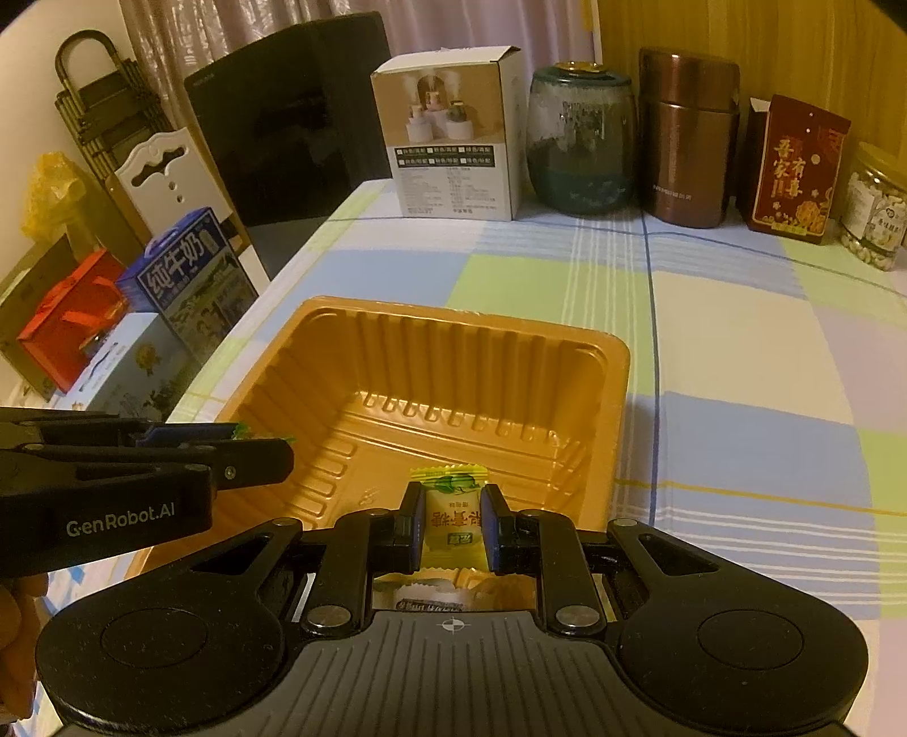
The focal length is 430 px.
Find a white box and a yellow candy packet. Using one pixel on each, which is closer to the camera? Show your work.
White box: at (452, 108), depth ≈ 34.7 cm
Yellow candy packet: at (452, 543), depth ≈ 13.2 cm
Comparison: 13.2 < 34.7
Answer: yellow candy packet
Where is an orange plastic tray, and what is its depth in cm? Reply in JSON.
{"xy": [379, 390], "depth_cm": 29.9}
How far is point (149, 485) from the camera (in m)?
0.083
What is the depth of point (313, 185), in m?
0.680
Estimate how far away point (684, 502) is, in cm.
21.5
